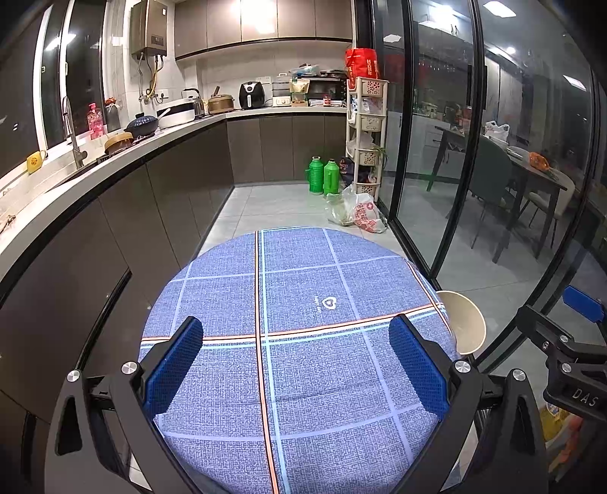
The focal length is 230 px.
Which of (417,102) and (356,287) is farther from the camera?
(417,102)

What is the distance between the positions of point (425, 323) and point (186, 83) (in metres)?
2.995

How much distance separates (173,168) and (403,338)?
1323 millimetres

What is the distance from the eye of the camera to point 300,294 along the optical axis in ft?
1.362

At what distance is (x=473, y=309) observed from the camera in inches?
18.41

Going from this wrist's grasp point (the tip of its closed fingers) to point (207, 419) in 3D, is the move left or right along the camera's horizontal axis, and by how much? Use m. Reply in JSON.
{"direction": "left", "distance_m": 0.116}

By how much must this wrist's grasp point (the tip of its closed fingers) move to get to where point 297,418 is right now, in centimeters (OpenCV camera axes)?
(-0.1, 17.0, 11.0)

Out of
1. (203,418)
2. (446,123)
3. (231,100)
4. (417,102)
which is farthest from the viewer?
(231,100)

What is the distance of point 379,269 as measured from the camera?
1.502 feet

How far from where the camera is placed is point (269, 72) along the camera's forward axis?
1.985 m

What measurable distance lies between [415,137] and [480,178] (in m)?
0.647

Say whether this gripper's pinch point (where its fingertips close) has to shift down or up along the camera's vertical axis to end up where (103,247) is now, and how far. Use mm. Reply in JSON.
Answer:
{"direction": "up", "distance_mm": 64}

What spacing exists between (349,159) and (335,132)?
0.392m

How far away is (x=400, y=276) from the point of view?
43.5cm

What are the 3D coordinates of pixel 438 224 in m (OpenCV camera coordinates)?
(0.752, -0.165, 1.077)

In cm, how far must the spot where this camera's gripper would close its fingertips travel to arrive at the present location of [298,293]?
28.9

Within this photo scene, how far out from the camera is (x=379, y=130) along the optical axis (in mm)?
1507

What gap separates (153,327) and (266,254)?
0.931ft

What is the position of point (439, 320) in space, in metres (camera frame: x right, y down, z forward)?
(0.247, 0.113, 0.343)

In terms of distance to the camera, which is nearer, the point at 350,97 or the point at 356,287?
the point at 356,287

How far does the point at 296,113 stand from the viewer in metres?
1.881

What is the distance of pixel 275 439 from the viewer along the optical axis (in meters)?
0.218

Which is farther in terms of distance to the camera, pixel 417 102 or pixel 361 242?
pixel 417 102

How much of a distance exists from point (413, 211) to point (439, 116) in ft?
2.165

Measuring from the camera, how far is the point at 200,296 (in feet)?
1.348

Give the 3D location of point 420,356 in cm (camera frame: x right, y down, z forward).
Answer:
(4.9, 4.0, 7.8)

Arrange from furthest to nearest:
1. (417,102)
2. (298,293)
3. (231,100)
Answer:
(231,100), (417,102), (298,293)
